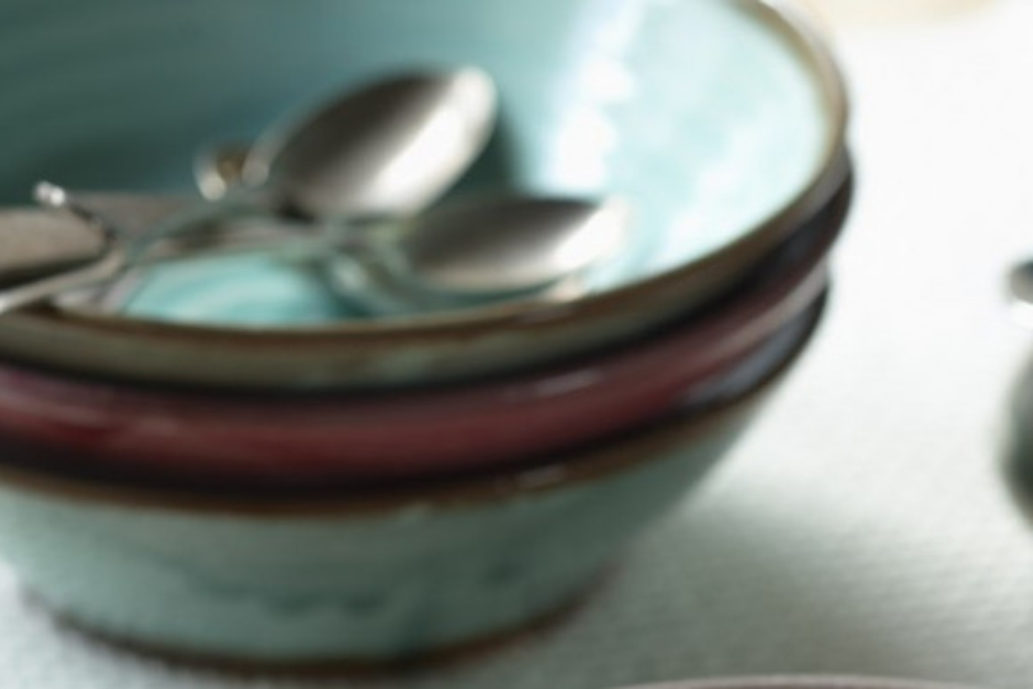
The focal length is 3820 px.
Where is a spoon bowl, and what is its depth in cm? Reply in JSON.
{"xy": [373, 148], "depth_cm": 76.0}
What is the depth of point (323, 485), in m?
0.639
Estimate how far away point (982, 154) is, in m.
0.901
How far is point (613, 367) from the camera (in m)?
0.646
